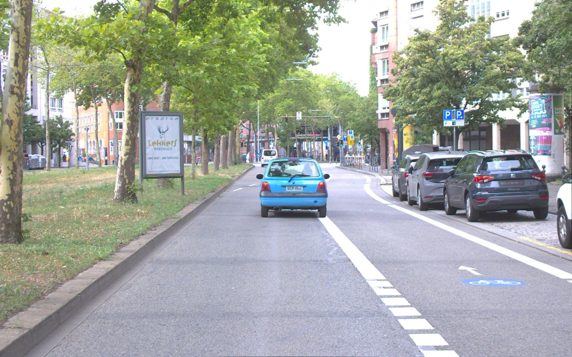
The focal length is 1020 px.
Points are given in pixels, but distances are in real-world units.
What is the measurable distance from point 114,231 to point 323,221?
753cm

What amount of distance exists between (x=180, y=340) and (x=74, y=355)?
38.3 inches

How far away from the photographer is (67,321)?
28.9ft

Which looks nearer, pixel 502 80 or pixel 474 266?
pixel 474 266

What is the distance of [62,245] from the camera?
44.5 ft

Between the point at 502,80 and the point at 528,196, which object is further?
the point at 502,80

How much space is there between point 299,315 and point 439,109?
127 feet

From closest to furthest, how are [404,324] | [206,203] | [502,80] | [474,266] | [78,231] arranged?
[404,324] → [474,266] → [78,231] → [206,203] → [502,80]

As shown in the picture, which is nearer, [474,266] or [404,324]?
[404,324]

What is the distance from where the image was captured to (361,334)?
8.54 m

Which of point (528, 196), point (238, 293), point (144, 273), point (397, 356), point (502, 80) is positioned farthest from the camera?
point (502, 80)

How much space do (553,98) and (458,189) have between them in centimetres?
2046

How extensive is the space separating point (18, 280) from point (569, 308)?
545 cm

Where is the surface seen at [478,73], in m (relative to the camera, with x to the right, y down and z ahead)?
(9.17, -4.73, 48.07)

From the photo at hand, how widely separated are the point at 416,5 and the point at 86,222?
6359 cm

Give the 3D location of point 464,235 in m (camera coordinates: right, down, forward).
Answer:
(3.34, 1.11, 18.92)

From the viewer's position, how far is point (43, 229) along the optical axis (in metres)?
16.3

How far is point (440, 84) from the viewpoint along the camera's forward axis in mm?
50620

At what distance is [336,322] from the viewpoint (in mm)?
9023

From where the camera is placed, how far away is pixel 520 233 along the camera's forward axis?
62.8ft

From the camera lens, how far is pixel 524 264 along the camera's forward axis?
45.5 ft

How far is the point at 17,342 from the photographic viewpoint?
7393 millimetres

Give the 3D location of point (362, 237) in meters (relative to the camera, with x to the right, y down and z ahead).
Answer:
(1.39, 1.12, 18.18)
